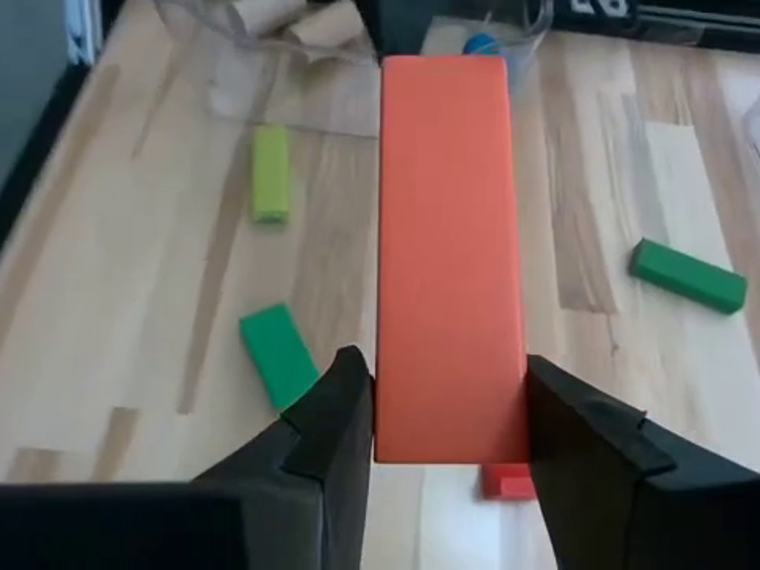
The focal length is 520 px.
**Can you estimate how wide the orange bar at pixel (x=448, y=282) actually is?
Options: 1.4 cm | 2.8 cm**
2.8 cm

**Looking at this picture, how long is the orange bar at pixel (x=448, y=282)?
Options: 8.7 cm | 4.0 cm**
8.7 cm

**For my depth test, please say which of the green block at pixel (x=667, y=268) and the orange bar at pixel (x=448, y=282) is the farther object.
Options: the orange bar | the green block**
the green block

